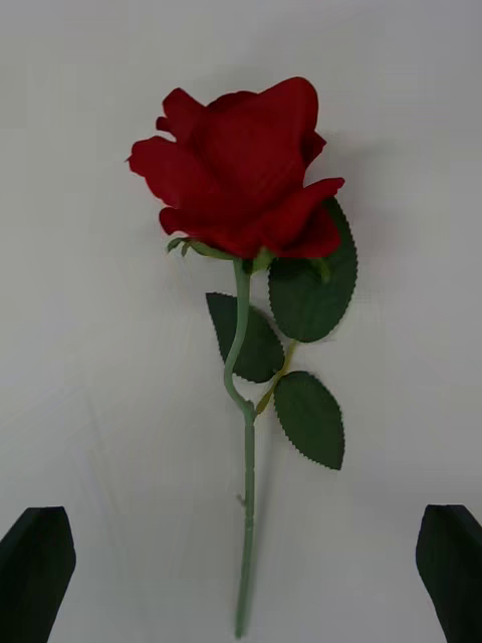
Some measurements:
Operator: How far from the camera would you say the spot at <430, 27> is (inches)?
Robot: The depth is 6.5 in.
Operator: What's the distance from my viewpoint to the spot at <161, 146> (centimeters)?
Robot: Approximately 15.1 cm.
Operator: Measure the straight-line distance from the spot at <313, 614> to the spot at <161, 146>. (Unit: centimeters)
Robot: They're about 27.0 cm apart.
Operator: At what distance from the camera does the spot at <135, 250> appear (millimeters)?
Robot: Estimated at 239 mm.
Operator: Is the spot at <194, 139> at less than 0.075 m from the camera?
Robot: no
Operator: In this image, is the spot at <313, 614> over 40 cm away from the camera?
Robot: no
